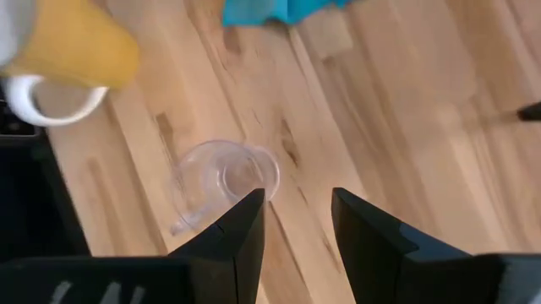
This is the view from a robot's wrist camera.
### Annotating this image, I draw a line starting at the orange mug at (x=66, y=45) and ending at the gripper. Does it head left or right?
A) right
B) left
A

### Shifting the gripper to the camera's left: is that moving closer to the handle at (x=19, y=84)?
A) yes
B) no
A

